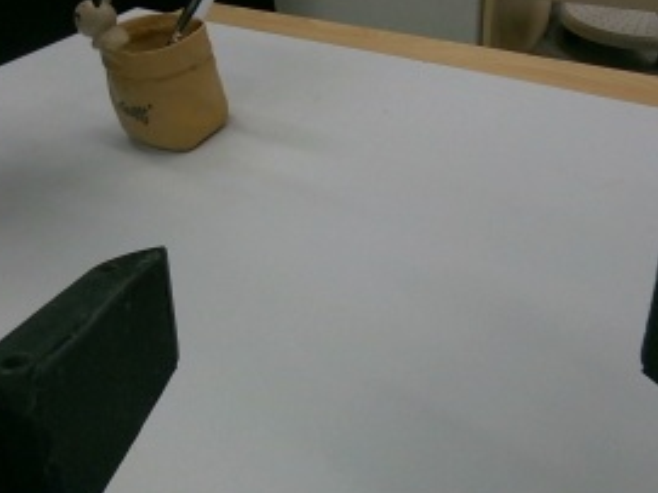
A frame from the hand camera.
Q: What distance separates the surface at (549, 231) from the camera? (Unit: cm) Answer in a sentence.
A: I'd estimate 28.7 cm.
Q: Is the surface at (579, 23) or the surface at (176, 57) the nearer one? Answer in a sentence.
A: The surface at (176, 57) is closest.
Q: So how far away from us is the surface at (467, 414) in this picture? (Unit: cm) Tell me briefly.
A: Around 21.5 cm.
Q: I want to know how far the surface at (467, 414) is from the surface at (6, 384). (Unit: cm) Tell me briefly.
A: Just about 18.8 cm.
Q: Depth to the surface at (6, 384), please. (Unit: cm) Answer in a sentence.
A: I'd say 6.0 cm.
